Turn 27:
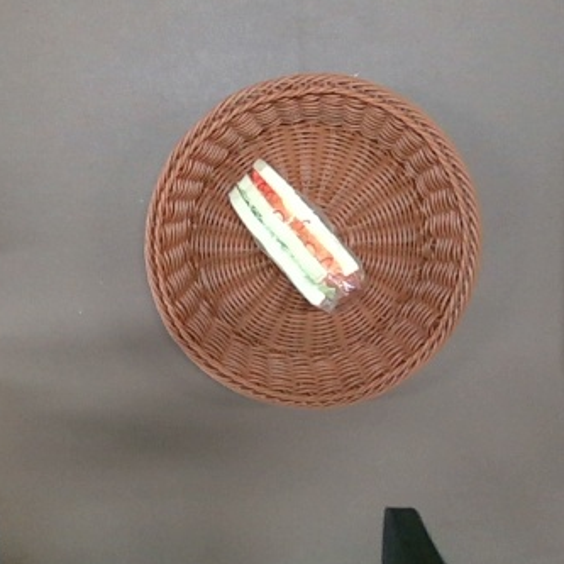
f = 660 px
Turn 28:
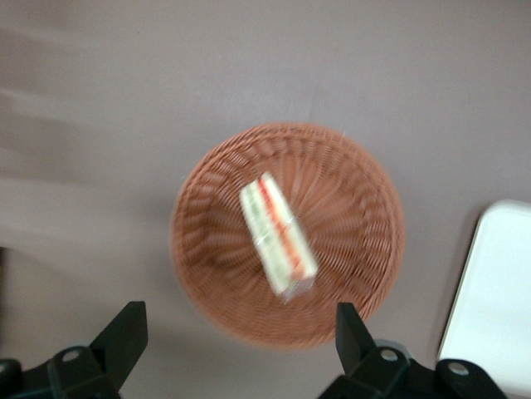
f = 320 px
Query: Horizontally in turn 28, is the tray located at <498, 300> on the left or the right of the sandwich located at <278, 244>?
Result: Right.
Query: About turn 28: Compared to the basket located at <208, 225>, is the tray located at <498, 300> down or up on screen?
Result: Down.
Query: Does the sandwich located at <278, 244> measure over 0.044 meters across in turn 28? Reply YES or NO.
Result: YES.
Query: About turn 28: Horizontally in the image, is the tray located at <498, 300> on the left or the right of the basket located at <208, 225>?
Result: Right.
